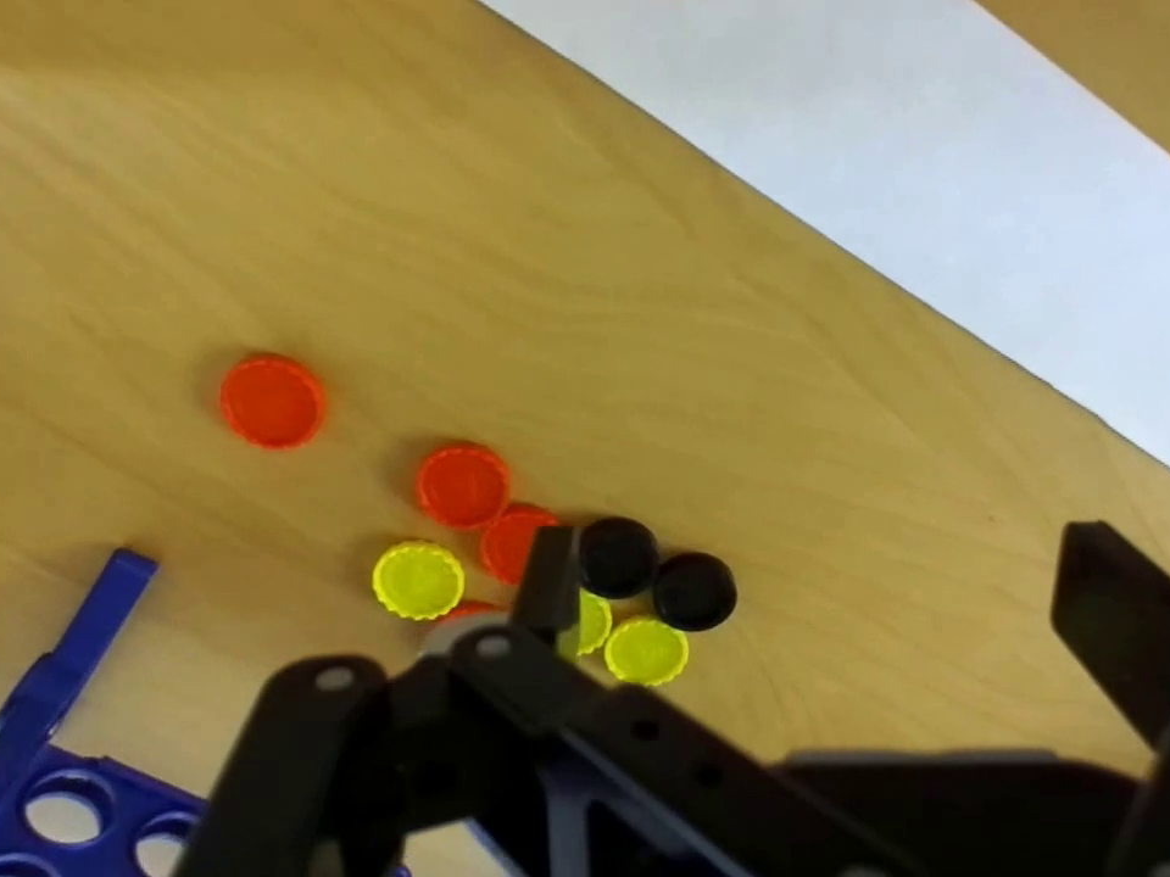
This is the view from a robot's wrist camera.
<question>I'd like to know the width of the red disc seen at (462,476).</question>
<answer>3.1 centimeters</answer>
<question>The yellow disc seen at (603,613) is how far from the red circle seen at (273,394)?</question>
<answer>13.8 centimeters</answer>
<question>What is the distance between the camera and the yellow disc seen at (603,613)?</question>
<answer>33.2 centimeters</answer>
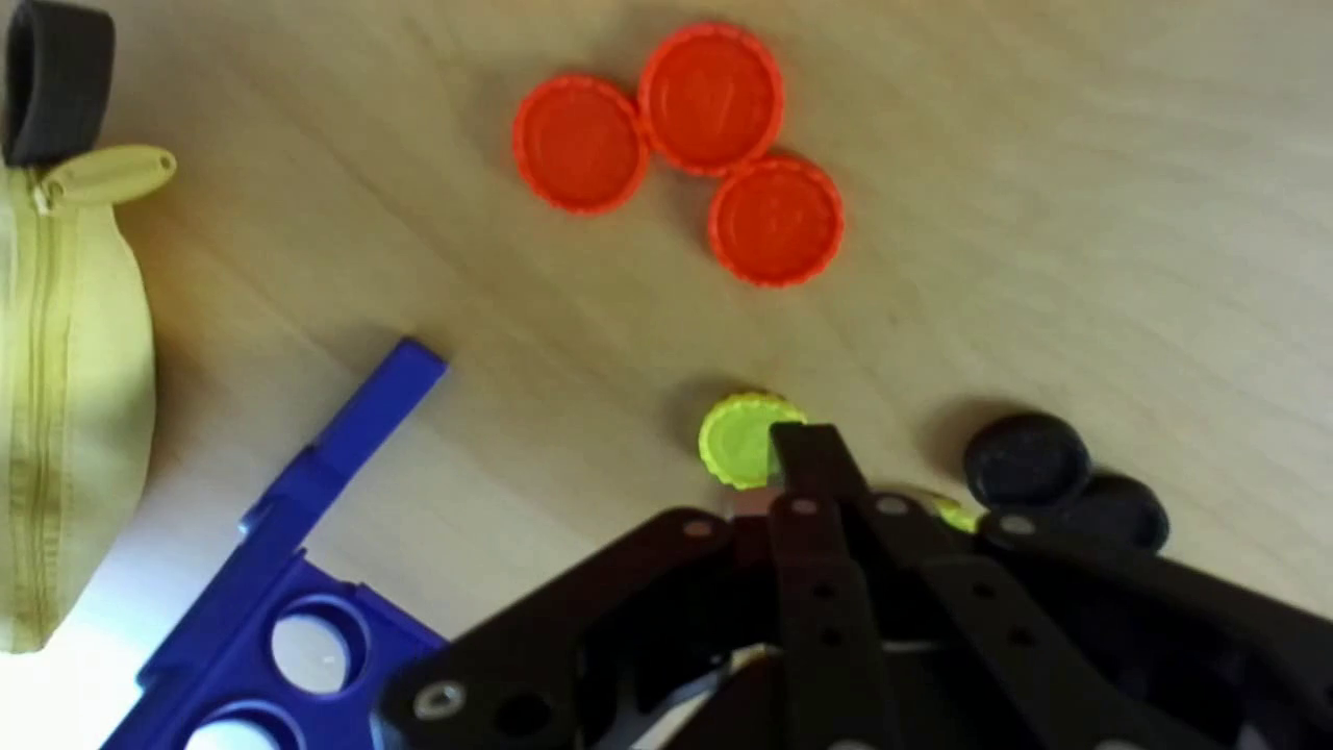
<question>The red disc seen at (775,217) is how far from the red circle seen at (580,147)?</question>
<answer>4.8 centimeters</answer>
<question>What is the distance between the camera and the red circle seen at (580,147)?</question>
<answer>17.5 centimeters</answer>
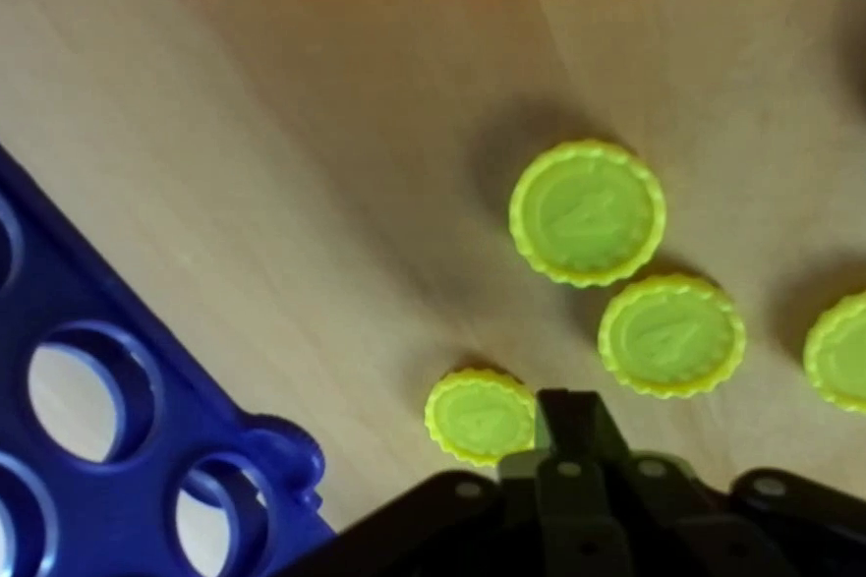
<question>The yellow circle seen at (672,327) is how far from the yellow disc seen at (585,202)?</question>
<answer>3.5 centimeters</answer>
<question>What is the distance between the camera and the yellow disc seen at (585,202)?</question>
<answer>14.7 centimeters</answer>
